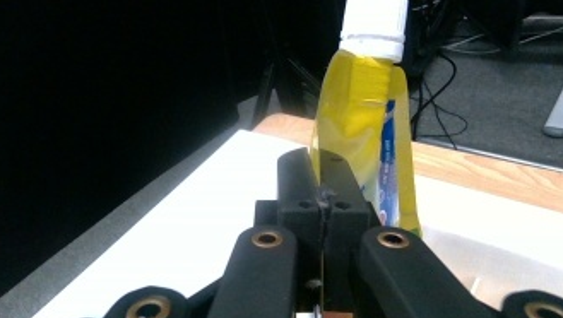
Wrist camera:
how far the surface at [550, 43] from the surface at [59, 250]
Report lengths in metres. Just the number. 2.258
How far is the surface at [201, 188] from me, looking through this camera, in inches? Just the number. 20.0
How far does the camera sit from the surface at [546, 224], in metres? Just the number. 0.347
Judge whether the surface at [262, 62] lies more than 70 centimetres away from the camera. yes
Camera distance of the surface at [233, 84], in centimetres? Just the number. 159.0
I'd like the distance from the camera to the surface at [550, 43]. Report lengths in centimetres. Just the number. 177.5
